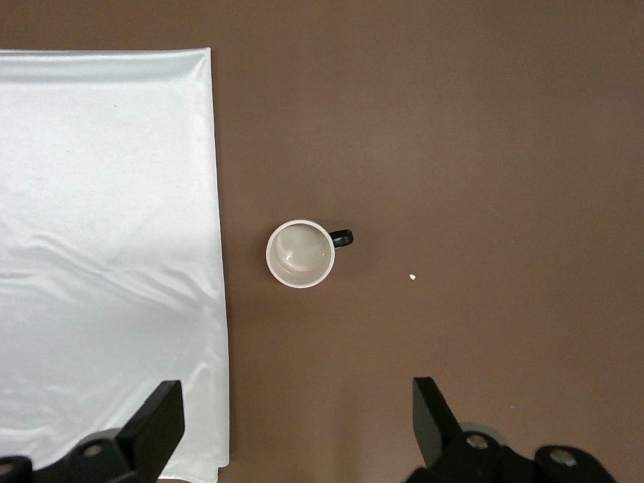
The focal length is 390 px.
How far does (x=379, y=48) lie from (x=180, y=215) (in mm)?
393

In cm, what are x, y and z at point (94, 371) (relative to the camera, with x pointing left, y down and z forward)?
(37.9, 21.2, 63.4)

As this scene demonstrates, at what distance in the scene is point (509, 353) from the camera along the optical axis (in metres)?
0.647

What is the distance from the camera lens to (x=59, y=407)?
641 millimetres

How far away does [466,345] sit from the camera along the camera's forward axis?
2.109 feet

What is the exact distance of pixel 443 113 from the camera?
59.0cm

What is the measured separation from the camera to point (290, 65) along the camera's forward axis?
57.5 centimetres

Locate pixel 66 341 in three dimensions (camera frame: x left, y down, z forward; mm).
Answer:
(418, 160, 626)

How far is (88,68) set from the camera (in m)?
0.568

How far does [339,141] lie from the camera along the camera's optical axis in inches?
23.33

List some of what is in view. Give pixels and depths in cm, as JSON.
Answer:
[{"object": "white mug", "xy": [300, 254], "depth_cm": 61.2}]

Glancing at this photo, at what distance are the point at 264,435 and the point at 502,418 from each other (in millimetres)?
409

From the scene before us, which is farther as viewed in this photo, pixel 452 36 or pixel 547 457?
pixel 452 36

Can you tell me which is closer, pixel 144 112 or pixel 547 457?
pixel 547 457

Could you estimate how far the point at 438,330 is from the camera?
0.638 m

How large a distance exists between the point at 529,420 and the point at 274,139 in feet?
2.086

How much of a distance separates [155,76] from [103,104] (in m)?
0.089

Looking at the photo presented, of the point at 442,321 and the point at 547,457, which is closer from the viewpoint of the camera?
the point at 547,457
